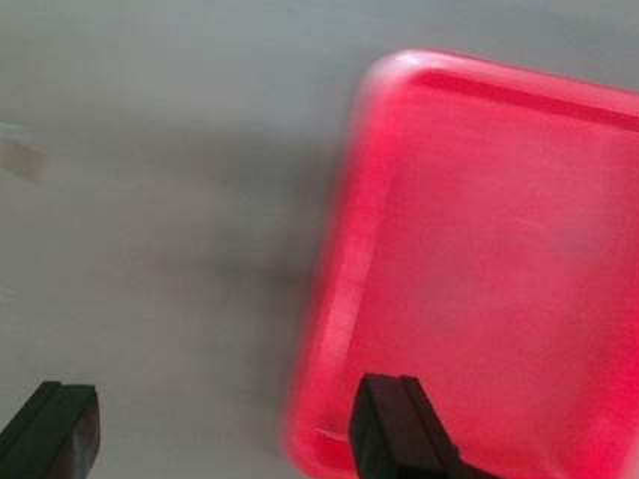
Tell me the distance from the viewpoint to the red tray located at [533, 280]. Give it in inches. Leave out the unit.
17.7
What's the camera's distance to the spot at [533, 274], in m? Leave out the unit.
0.449
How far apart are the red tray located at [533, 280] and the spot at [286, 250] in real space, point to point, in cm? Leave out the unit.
18.5
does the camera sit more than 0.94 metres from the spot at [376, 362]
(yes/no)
no
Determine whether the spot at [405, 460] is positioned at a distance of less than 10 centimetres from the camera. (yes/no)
no
